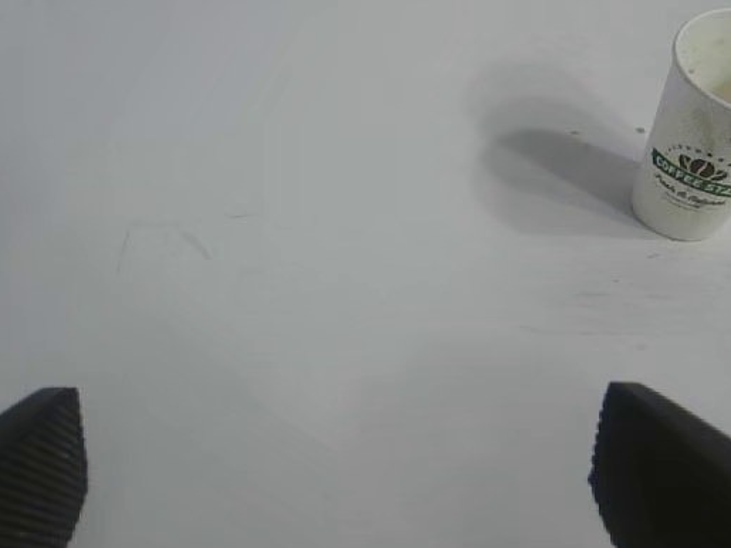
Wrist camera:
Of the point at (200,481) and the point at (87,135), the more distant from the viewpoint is the point at (87,135).
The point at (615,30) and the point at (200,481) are 46 cm apart.
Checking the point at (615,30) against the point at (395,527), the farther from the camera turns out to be the point at (615,30).
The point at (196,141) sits 51 cm from the camera.
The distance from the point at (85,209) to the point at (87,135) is 7 cm.
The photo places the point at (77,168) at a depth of 49 cm.
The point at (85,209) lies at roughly 47 cm from the camera.
